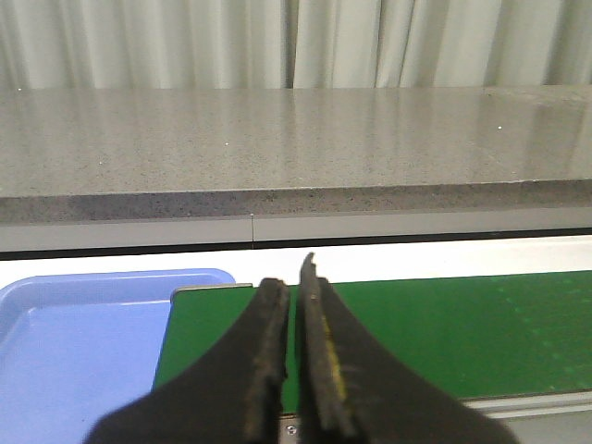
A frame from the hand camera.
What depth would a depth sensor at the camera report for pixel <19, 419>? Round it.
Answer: 0.39 m
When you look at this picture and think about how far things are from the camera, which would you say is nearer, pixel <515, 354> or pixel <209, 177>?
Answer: pixel <515, 354>
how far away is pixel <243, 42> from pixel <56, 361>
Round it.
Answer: 0.87 m
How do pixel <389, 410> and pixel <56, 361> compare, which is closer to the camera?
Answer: pixel <389, 410>
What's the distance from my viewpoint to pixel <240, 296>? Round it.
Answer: 0.44 m
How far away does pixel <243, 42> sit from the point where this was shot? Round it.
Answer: 1.12 m
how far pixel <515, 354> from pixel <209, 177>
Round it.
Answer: 0.43 m
